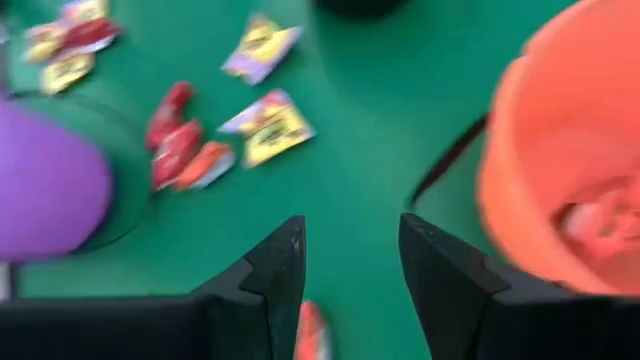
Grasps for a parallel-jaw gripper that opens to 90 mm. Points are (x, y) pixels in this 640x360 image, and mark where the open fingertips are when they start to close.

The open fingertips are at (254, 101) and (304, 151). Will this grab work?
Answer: Yes

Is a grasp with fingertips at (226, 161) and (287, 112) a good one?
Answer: No

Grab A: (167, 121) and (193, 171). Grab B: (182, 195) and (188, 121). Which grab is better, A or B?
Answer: B

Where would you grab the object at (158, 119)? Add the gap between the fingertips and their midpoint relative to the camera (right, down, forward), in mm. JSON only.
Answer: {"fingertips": [[152, 161], [208, 130]], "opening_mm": 76, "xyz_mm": [-159, -38, 371]}

